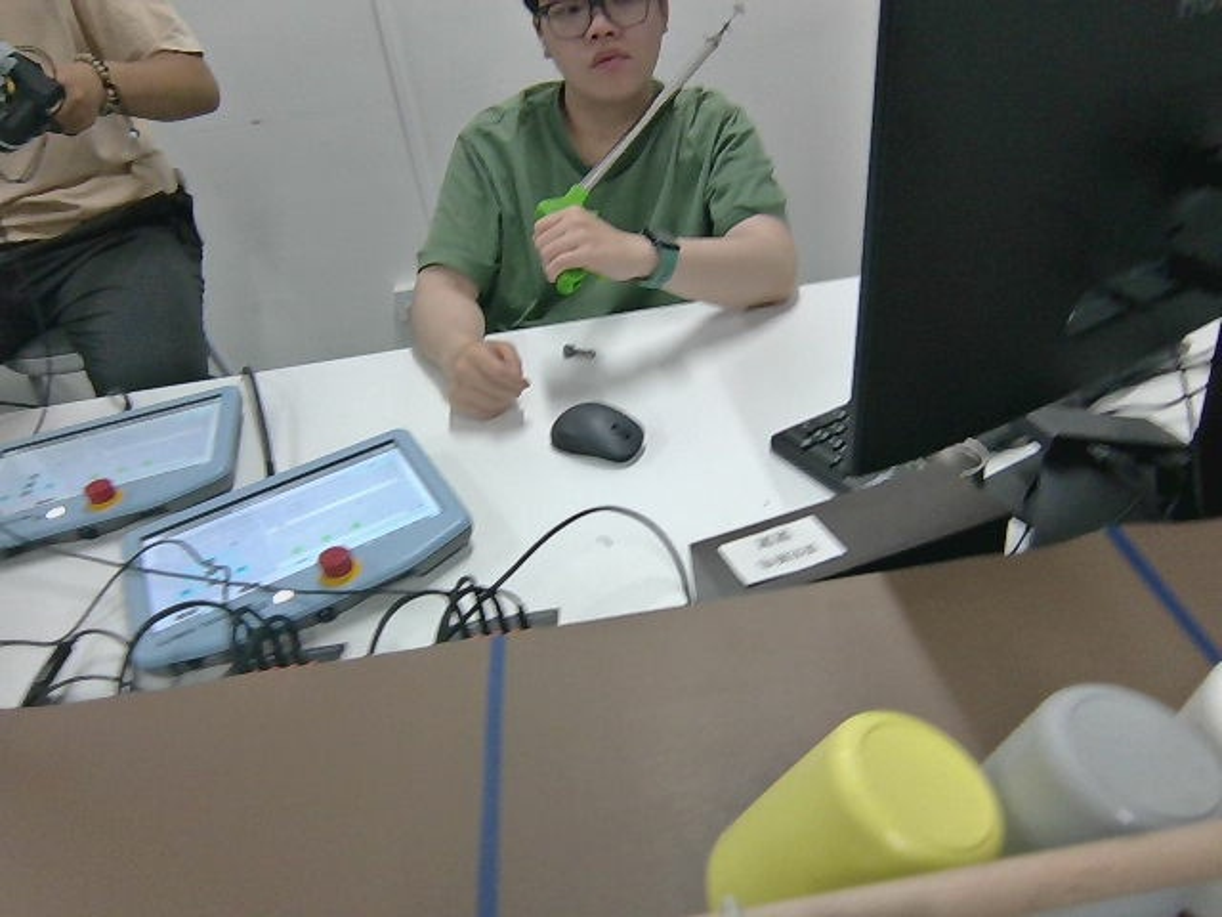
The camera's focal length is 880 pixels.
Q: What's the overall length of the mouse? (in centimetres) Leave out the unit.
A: 9.6
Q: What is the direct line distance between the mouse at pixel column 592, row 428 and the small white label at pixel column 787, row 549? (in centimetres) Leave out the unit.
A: 31.1
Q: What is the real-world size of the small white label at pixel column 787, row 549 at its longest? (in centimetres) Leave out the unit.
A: 8.1
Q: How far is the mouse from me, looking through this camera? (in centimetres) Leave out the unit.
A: 90.6
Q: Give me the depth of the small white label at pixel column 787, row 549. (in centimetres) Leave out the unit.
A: 65.1
